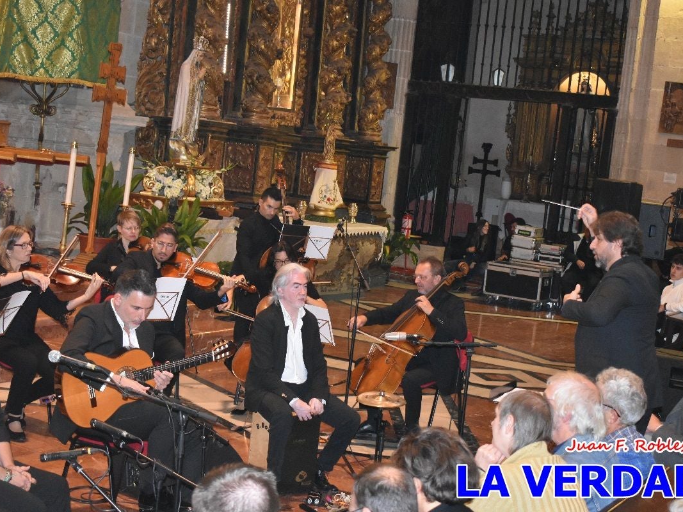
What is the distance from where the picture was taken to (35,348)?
609cm

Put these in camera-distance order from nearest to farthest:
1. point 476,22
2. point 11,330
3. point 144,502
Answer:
point 144,502 → point 11,330 → point 476,22

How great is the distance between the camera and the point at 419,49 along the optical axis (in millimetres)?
16310

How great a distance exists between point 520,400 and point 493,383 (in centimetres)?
502

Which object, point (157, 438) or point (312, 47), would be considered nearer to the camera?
point (157, 438)

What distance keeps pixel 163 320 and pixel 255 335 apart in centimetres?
106

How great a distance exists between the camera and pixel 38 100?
1055 cm

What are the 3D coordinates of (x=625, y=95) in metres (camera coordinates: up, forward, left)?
(2.42, 14.67, -4.29)

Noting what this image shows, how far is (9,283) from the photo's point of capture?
5.95m

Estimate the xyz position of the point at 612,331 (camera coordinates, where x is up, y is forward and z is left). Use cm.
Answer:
(-42, 537, -150)

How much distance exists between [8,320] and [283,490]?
185 cm

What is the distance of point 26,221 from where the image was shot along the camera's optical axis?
1035 cm

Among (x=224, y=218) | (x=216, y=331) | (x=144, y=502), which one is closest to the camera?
(x=144, y=502)

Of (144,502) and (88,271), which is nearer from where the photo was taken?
(144,502)

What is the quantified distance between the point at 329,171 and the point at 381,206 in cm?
253

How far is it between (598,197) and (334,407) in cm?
605

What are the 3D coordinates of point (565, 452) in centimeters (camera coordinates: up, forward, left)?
(-80, 396, -91)

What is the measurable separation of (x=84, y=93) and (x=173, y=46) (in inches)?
52.6

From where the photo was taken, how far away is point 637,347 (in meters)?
5.36

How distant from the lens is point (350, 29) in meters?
14.1

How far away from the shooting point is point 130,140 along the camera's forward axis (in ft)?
37.7

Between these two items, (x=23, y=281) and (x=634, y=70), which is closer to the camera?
(x=23, y=281)

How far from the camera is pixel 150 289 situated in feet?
17.3
